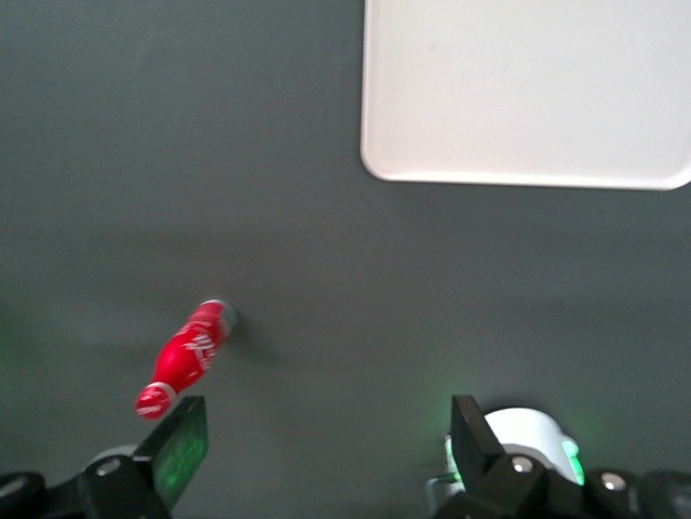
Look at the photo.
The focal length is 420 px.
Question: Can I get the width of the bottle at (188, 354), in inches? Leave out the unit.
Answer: 2.0

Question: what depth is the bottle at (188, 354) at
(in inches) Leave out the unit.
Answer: 17.7

